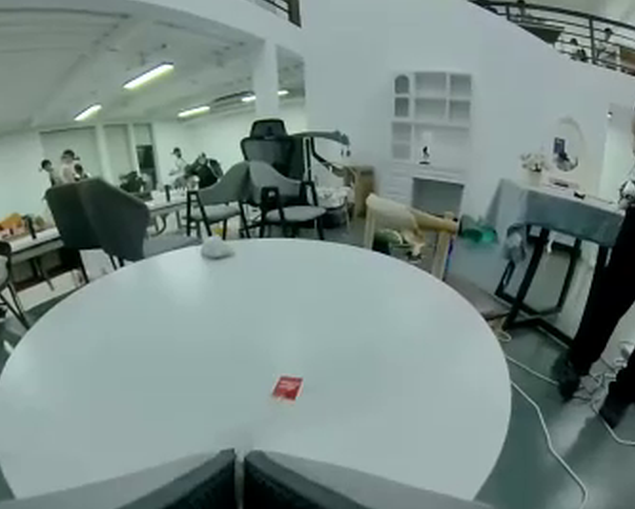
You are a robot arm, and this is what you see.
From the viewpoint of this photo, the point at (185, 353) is 0.19 metres away.
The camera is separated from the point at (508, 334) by 1.54 metres.
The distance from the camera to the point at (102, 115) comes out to 4.43 metres.
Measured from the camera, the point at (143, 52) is 3.35 metres away.
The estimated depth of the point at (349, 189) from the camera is 3.13 metres.
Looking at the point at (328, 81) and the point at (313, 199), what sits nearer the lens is the point at (313, 199).
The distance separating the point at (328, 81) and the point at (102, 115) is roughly 4.21 metres.
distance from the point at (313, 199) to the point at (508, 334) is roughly 1.59 metres
